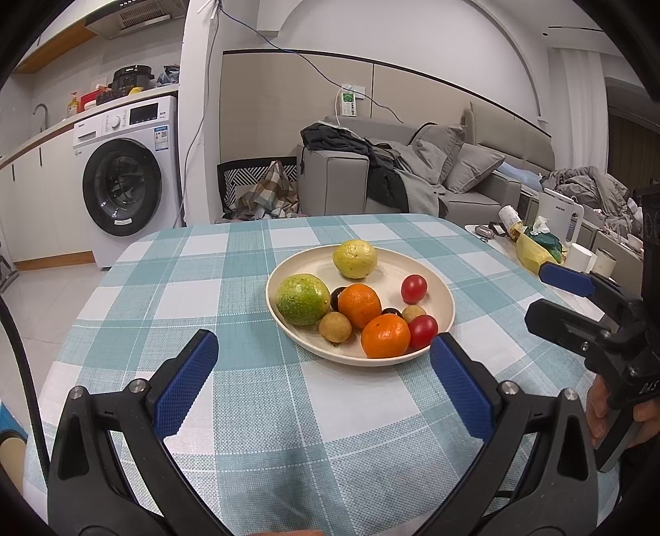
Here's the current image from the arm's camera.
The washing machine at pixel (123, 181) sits 1.009 metres from the camera.
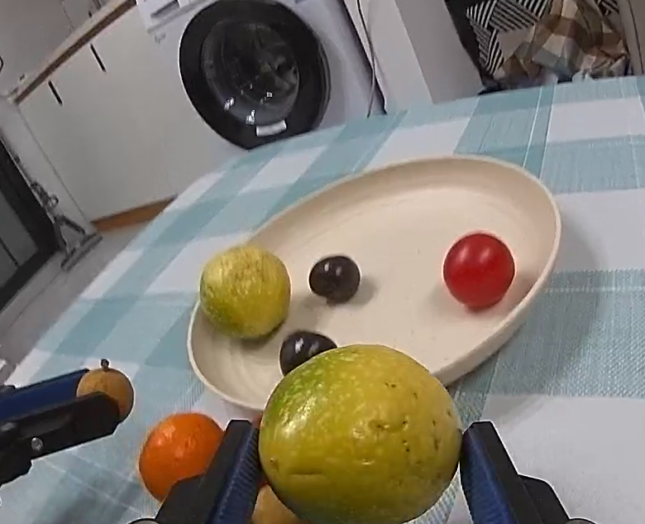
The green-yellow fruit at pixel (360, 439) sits 0.100 metres from the camera.
